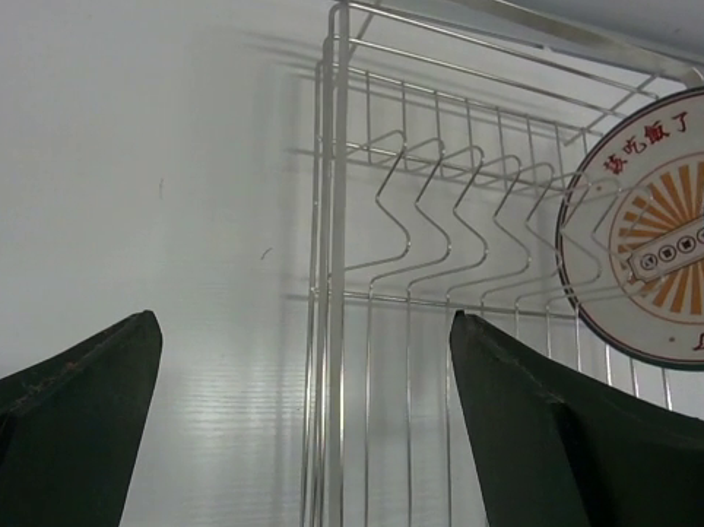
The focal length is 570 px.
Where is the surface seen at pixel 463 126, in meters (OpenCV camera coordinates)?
(0.095, -0.117, 0.491)

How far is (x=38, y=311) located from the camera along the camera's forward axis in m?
0.322

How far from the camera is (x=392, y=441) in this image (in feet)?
1.286

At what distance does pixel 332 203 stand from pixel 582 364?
248mm

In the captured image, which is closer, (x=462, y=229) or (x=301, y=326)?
(x=301, y=326)

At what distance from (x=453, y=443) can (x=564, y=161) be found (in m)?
0.280

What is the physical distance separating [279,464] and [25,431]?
0.292 m

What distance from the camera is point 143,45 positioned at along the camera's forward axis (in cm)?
38.8

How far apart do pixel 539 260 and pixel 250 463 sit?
28.9cm

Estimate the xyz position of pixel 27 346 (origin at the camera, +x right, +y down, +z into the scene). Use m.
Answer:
(-0.184, 0.047, 0.315)

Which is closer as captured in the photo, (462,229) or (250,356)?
(250,356)

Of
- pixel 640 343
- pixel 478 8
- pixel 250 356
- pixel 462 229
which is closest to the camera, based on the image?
pixel 250 356

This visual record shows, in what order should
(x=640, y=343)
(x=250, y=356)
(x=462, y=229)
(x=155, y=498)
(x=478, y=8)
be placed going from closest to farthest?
1. (x=155, y=498)
2. (x=250, y=356)
3. (x=640, y=343)
4. (x=462, y=229)
5. (x=478, y=8)

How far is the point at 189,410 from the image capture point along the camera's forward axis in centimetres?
34.3

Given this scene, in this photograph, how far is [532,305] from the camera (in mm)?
473

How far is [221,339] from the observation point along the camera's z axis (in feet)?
1.186

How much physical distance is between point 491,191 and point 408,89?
110mm

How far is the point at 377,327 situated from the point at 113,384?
29.9 centimetres

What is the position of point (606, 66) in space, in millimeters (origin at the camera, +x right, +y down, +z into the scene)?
(263, -204, 595)

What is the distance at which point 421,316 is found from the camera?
1.398ft

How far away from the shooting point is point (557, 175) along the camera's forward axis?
52.2cm

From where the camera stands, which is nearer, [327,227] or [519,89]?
[327,227]

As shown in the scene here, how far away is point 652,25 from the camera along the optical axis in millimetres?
651
